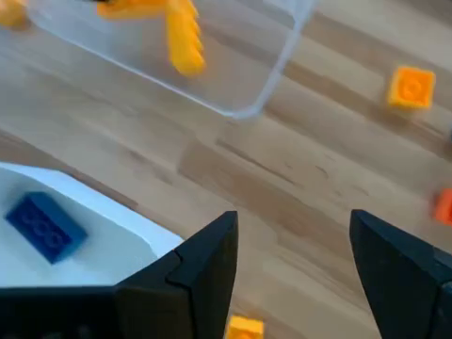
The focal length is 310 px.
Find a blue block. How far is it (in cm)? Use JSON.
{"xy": [50, 230], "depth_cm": 28.1}
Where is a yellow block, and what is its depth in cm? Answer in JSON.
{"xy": [247, 324], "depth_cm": 28.5}
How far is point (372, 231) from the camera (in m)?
0.086
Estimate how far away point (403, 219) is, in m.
0.297
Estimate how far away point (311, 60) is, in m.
0.302
